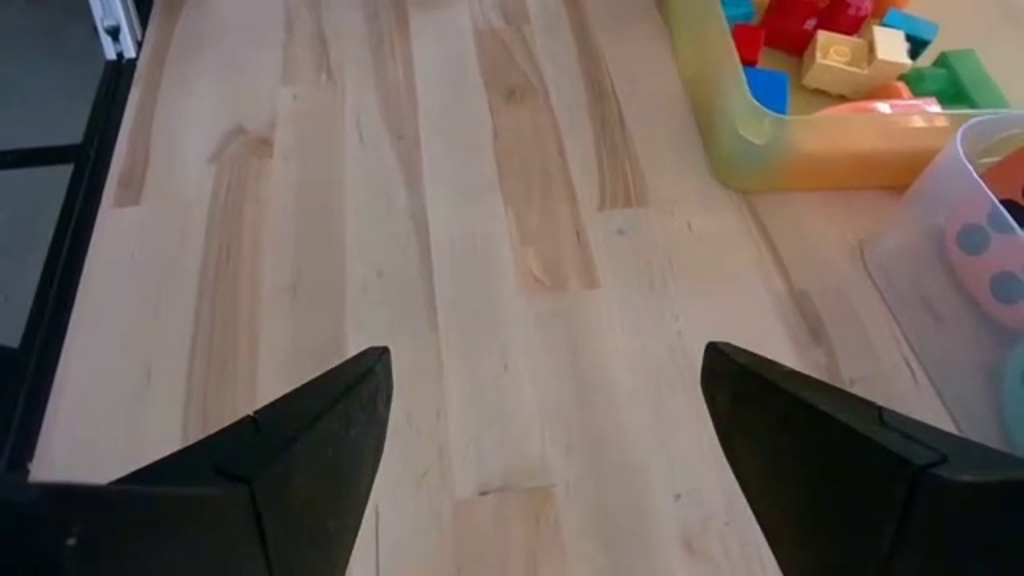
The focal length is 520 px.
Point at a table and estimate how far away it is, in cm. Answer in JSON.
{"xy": [480, 322], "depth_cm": 26.8}
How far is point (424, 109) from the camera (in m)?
0.336
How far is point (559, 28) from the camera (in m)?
0.376
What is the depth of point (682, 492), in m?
0.230
